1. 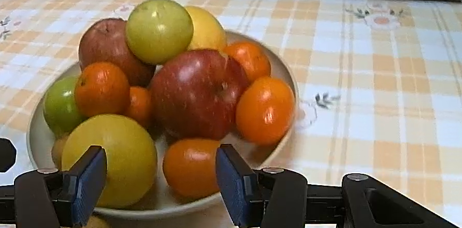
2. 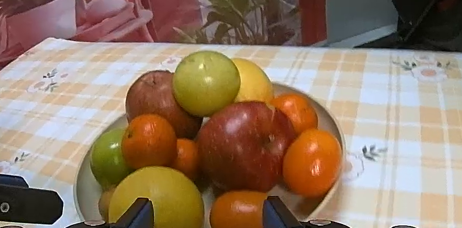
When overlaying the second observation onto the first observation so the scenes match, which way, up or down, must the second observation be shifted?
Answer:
up
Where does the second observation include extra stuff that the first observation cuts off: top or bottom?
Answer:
top
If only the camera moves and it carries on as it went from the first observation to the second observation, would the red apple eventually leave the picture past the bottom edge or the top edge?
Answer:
the bottom edge
